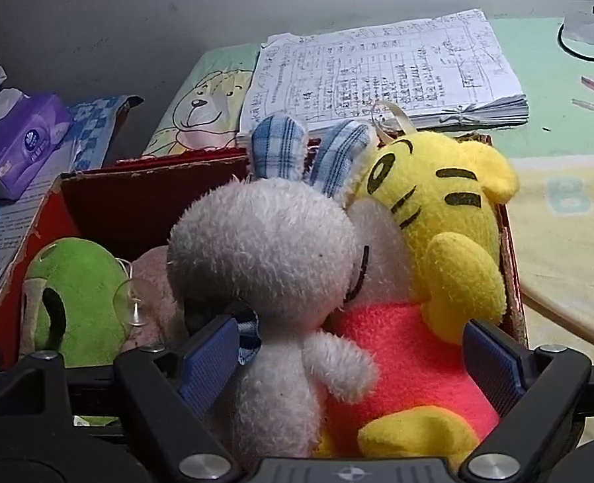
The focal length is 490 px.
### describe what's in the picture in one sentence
A two-jaw gripper is in front of a red cardboard box full of plush toys, with a stack of handwritten papers behind it and a purple tissue pack off to the left.

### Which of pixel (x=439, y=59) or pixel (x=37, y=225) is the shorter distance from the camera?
pixel (x=37, y=225)

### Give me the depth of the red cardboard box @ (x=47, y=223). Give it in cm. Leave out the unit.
30.9

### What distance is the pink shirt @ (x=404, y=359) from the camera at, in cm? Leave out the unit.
19.0

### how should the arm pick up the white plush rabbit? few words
Gently squeeze its body, then lift straight up

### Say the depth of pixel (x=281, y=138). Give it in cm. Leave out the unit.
23.9

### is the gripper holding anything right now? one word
No

